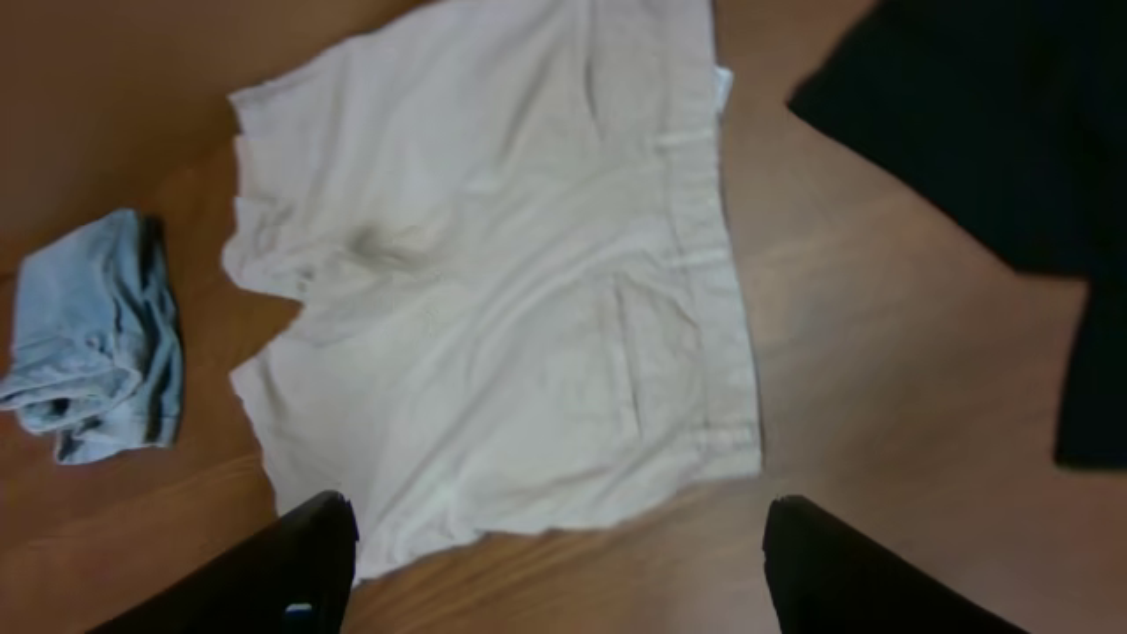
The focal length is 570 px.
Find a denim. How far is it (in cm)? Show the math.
Location: (92, 388)
Endpoints: (71, 232), (101, 457)
Apparent size = √((101 − 71)² + (457 − 232)²) = 227 px
True size ≈ 27.9 cm
Distance from the camera = focal length × true size ÷ apparent size = 570 × 27.9 ÷ 227 = 70.1 cm
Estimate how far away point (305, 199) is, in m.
0.631
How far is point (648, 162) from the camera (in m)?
0.489
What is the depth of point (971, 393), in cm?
39.3
